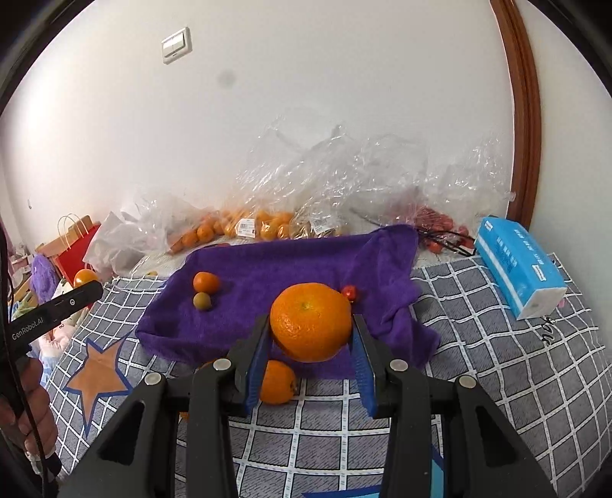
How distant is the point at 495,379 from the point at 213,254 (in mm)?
442

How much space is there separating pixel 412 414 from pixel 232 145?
56.3 cm

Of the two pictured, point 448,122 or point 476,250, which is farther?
point 448,122

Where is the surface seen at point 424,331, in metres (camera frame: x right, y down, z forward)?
(0.126, 0.078, 0.231)

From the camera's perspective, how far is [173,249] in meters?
0.472

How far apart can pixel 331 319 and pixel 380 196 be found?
293mm

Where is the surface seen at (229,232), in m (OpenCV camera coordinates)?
(-0.179, -0.062, 0.496)

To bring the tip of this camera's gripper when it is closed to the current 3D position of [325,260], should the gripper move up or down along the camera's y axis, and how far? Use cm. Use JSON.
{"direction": "up", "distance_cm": 3.7}

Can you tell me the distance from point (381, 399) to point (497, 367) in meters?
0.202

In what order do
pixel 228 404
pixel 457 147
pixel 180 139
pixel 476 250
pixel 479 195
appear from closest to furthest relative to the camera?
pixel 228 404 → pixel 476 250 → pixel 479 195 → pixel 457 147 → pixel 180 139

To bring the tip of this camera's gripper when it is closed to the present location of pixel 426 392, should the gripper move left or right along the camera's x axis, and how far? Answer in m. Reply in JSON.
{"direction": "right", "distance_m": 0.036}

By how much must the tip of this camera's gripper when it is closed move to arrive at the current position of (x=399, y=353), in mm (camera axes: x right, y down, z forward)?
(79, 47, 62)

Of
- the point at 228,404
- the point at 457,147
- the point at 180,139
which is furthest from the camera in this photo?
the point at 180,139

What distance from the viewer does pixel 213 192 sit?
0.546 m

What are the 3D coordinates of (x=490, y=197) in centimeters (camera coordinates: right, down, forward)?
(34.9, -12.2, 34.5)

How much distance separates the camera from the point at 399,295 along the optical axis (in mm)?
238

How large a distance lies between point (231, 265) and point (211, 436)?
1.182ft

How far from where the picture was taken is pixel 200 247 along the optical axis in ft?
1.616

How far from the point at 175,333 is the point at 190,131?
1.531 ft

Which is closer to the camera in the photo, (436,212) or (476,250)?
(476,250)

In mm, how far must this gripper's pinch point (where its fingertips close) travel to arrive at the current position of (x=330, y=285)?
190

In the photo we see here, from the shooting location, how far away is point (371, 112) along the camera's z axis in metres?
0.397

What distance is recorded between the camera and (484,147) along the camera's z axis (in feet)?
1.054

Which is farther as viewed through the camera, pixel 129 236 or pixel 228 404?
pixel 129 236

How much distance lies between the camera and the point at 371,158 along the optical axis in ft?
0.865

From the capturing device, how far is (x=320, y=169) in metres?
0.416

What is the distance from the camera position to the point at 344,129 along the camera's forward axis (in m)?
0.425
